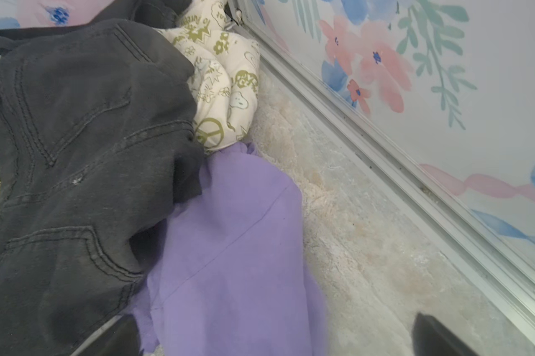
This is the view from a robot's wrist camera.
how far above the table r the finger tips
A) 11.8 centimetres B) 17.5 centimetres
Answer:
B)
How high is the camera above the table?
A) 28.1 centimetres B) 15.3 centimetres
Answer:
A)
